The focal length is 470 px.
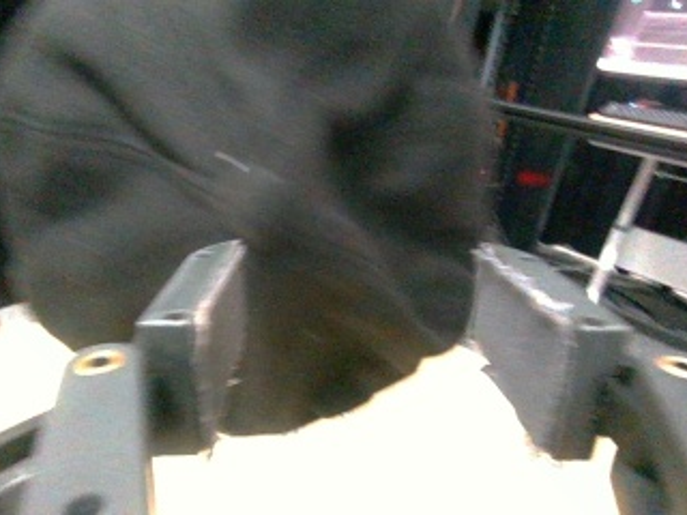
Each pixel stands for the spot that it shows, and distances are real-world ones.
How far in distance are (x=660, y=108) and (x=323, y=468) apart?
150.1 cm

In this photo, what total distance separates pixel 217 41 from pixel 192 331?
0.355ft

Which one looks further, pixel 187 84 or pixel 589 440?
pixel 187 84

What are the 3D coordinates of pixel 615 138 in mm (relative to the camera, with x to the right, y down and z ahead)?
(562, -248, 1002)

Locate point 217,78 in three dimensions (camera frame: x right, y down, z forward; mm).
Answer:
(-39, -55, 141)

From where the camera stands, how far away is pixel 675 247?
1.491 meters

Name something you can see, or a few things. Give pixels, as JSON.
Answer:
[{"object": "blurred cap", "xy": [232, 162]}]

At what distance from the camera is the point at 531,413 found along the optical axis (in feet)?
0.264

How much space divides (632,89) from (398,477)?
150.5 centimetres

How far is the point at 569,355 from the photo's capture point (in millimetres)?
70

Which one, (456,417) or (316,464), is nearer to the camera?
(316,464)

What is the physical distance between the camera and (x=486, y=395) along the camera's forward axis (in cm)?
56.9

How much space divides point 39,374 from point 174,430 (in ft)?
1.804

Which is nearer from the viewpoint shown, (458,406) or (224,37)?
(224,37)

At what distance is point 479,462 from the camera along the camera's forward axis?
483 mm

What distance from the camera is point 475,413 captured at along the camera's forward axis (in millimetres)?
541

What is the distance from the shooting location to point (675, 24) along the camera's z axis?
4.369 ft

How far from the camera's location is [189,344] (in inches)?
2.65
